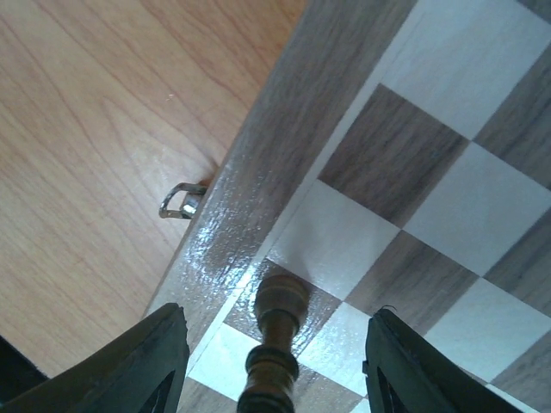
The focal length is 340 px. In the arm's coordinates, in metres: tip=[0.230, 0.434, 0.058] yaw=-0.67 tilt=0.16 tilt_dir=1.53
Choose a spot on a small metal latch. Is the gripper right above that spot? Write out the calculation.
Small metal latch: pixel (195, 191)
Where the gripper would land: (279, 325)
Gap right in the image ~ -0.032 m
Gap up in the image ~ 0.031 m
Image right, in the arm's axes = (cos(yaw), sin(yaw)) = (cos(-0.67), sin(-0.67)) = (0.784, -0.621)
Image up, in the arm's axes = (-sin(yaw), cos(yaw)) = (0.621, 0.784)
Move = gap right * image right + gap up * image up = -0.032 * (0.784, -0.621) + 0.031 * (0.621, 0.784) = (-0.006, 0.044) m
New position = tip + move = (0.230, 0.434) + (-0.006, 0.044) = (0.224, 0.478) m
Distance to move = sqrt((-0.006)**2 + 0.044**2) = 0.044 m
Lined up (within 0.02 m)? 0.044 >= 0.02, so no
